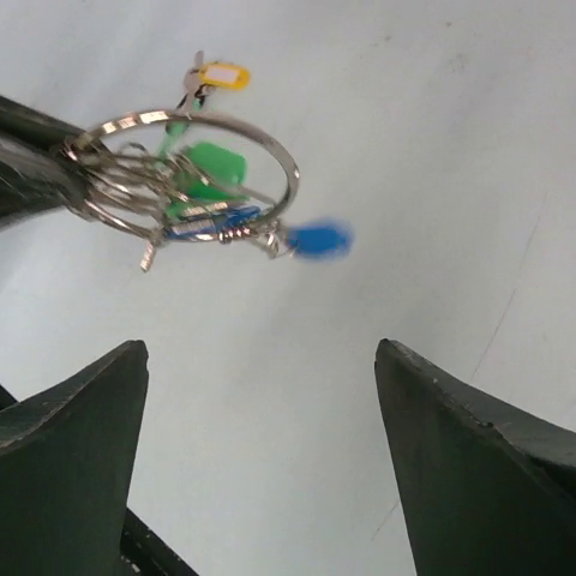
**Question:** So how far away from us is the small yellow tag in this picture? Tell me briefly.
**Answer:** Maybe 46.2 cm.

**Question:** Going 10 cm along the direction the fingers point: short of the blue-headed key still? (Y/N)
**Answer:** Y

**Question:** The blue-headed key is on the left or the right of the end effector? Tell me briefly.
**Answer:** Looks like right.

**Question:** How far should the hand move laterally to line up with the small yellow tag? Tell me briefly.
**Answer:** Something like 3.7 cm to the left.

